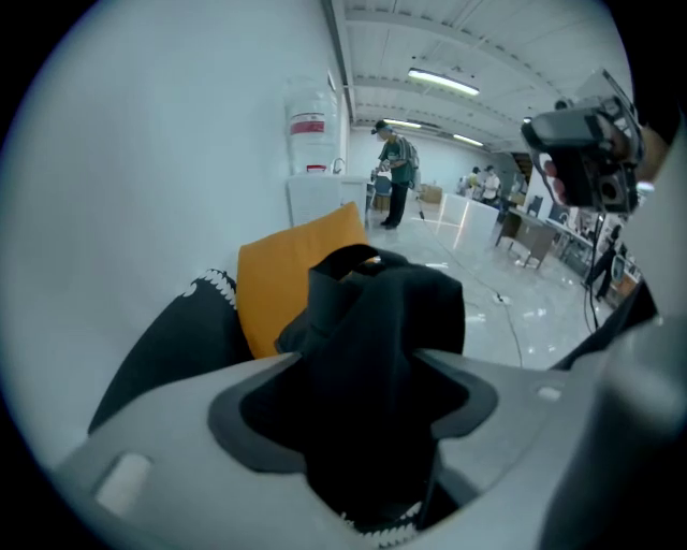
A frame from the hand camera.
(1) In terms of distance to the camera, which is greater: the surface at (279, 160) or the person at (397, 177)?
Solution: It's the person at (397, 177).
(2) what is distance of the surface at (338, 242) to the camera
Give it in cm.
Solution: Roughly 42.4 cm.
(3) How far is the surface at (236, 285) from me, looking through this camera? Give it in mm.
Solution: It's roughly 399 mm from the lens.
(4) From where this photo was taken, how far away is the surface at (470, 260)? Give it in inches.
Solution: Estimated at 87.4 in.
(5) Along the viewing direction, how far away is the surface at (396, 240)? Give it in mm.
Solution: The surface at (396, 240) sits about 2492 mm away.
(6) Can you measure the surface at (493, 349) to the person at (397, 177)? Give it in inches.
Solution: About 99.4 in apart.
